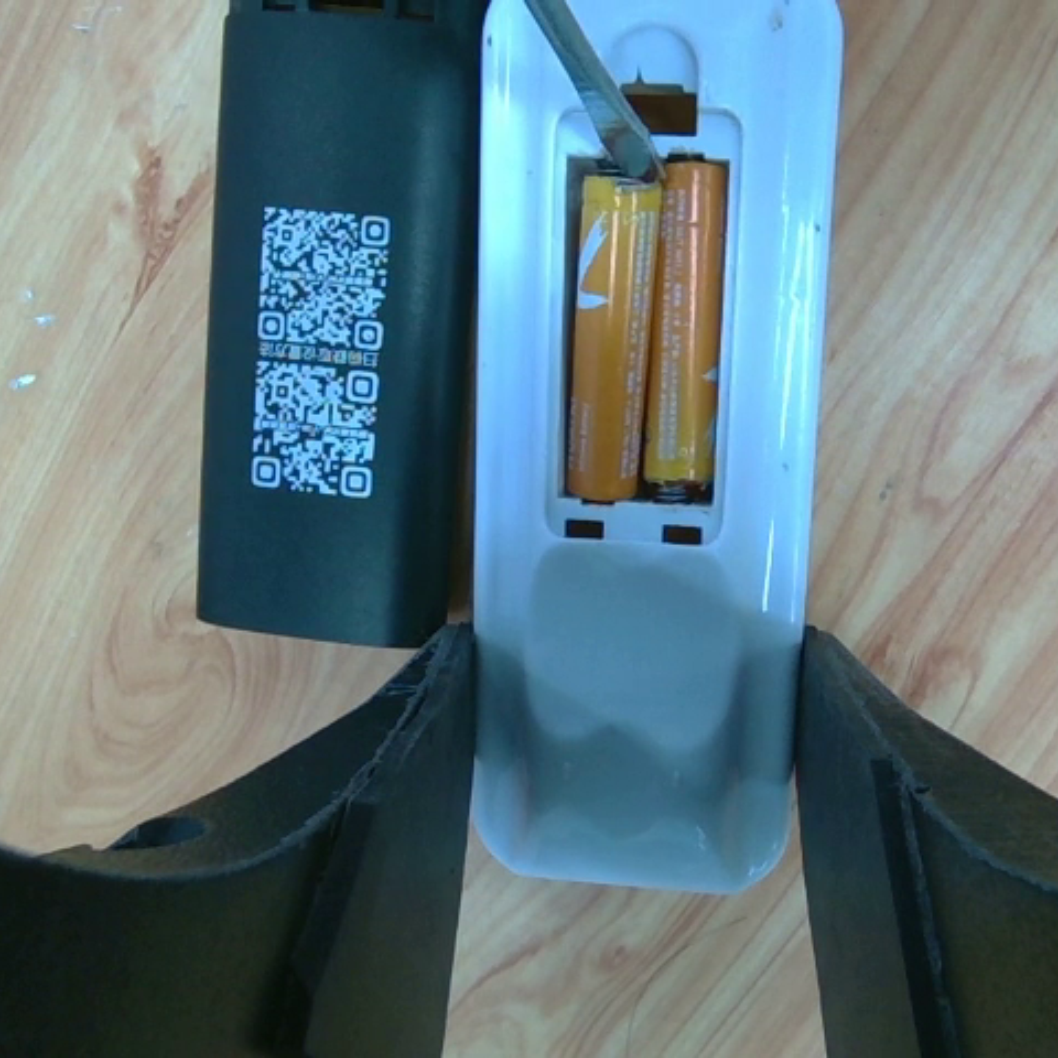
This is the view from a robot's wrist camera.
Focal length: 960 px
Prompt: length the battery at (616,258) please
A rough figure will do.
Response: 0.04 metres

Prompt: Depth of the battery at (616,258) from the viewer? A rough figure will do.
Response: 0.12 metres

